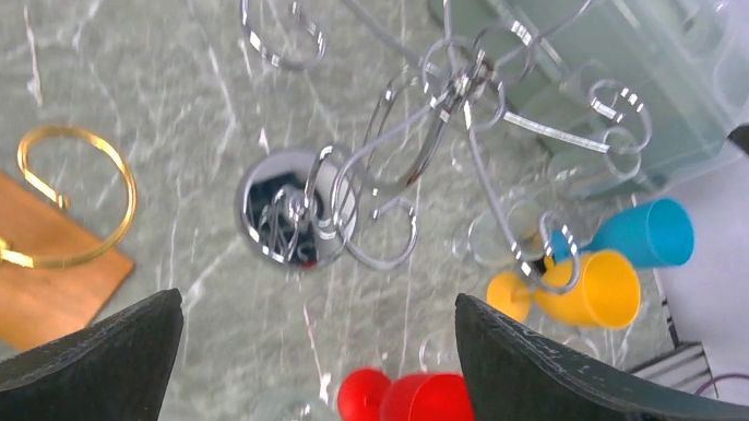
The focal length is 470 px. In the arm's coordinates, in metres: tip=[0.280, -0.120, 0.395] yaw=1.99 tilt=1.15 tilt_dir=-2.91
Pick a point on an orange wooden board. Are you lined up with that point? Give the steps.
Orange wooden board: at (30, 304)
Going straight down, the gripper lands at: (193, 336)
Gap right in the image ≈ -0.149 m
Gap up in the image ≈ 0.025 m
Image right, in the arm's axes = (cos(yaw), sin(yaw)) = (cos(1.99), sin(1.99)) = (-0.407, 0.913)
Image up, in the arm's axes = (-sin(yaw), cos(yaw)) = (-0.913, -0.407)
Move = gap right × image right + gap up × image up = -0.149 × (-0.407, 0.913) + 0.025 × (-0.913, -0.407) = (0.038, -0.146) m
New position = tip + move = (0.280, -0.120) + (0.038, -0.146) = (0.318, -0.266) m
Distance to move = √(0.038² + (-0.146)²) = 0.151 m
Lined up (within 0.02 m)? 0.151 ≥ 0.02, so no
